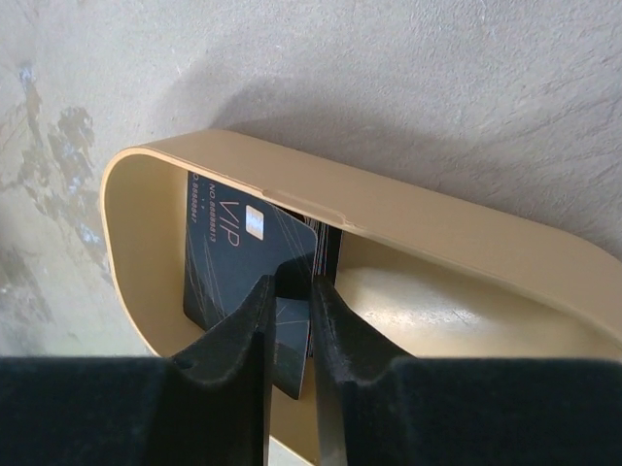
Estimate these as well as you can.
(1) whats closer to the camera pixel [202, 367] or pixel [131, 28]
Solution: pixel [202, 367]
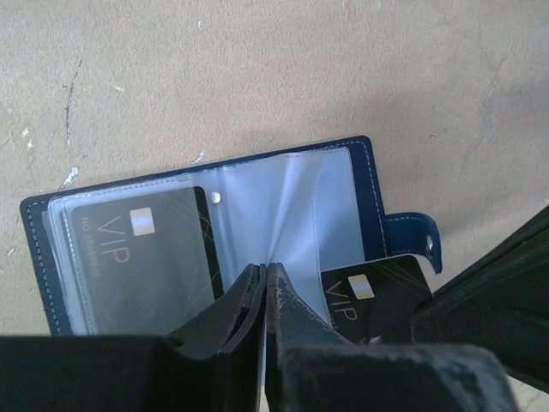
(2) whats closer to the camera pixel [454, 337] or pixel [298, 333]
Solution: pixel [298, 333]
